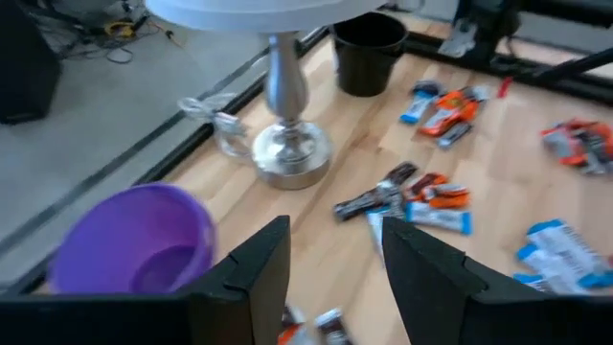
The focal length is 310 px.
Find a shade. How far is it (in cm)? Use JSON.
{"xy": [256, 15], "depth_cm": 21.9}
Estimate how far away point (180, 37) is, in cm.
254.3
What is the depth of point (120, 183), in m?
1.583
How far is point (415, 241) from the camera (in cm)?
8.4
